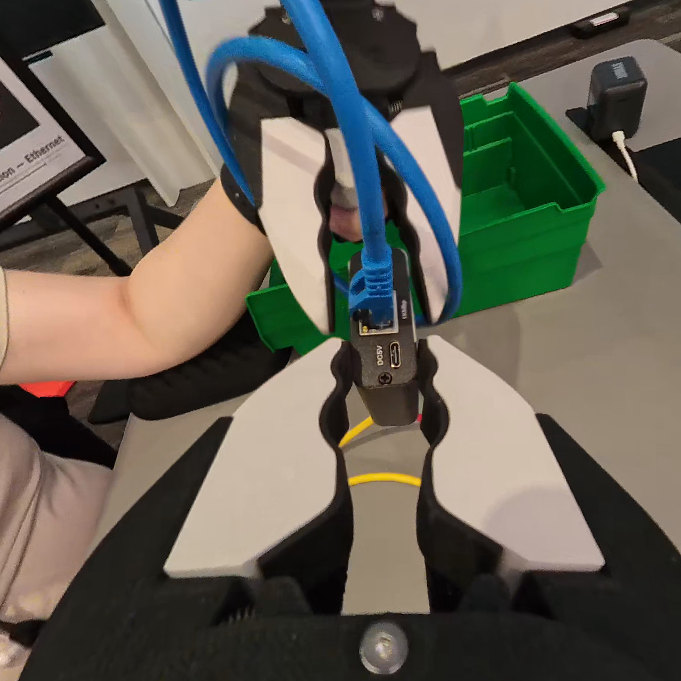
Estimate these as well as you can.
Q1. The spot at pixel x=281, y=391 — depth (cm)? Answer in a sentence.
A1. Judging by eye, the spot at pixel x=281, y=391 is 10 centimeters from the camera.

Q2. Is it the spot at pixel x=64, y=552 or the spot at pixel x=299, y=368 that's closer to the camera? Answer in a sentence.
A2. Comparing the spot at pixel x=64, y=552 and the spot at pixel x=299, y=368, the smaller distance from the camera belongs to the spot at pixel x=299, y=368.

Q3. Can you tell how far the spot at pixel x=546, y=97 is from the camera (cm)? Answer in a sentence.
A3. The spot at pixel x=546, y=97 has a depth from the camera of 57 centimeters.

Q4. Given the spot at pixel x=443, y=391 and the spot at pixel x=482, y=173, return the one closer to the camera. Answer in a sentence.
A4. Looking at the spot at pixel x=443, y=391 and the spot at pixel x=482, y=173, the camera sits closer to the spot at pixel x=443, y=391.

Q5. In this picture, how far from the camera is the spot at pixel x=47, y=341 (cm)? Answer in a sentence.
A5. From the viewpoint of this photo, the spot at pixel x=47, y=341 is 39 centimeters away.

